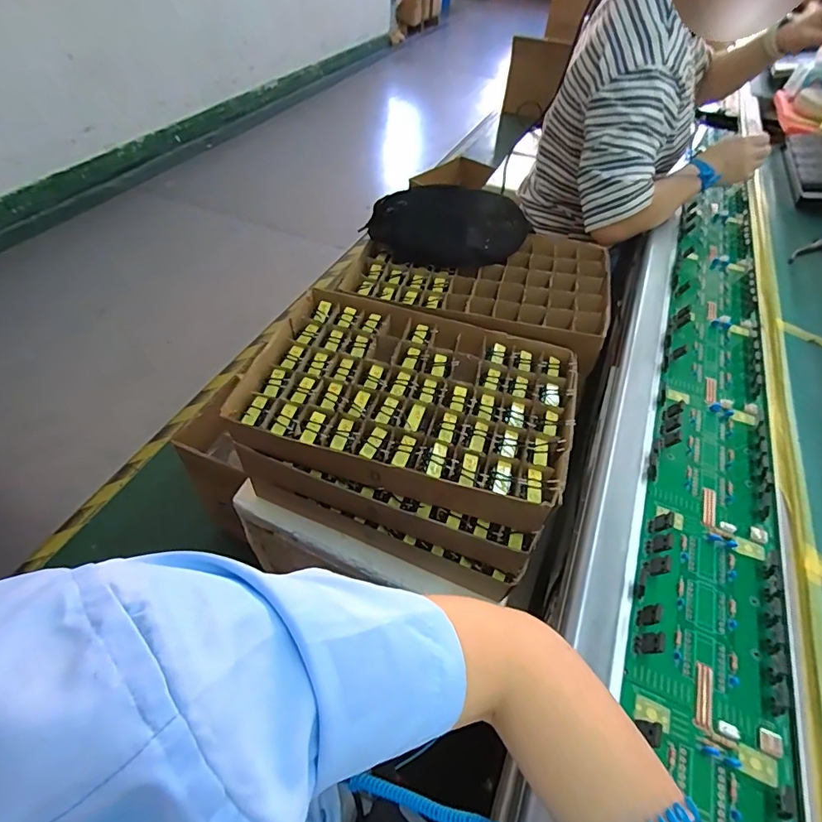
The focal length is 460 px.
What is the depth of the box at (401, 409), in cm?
59.7
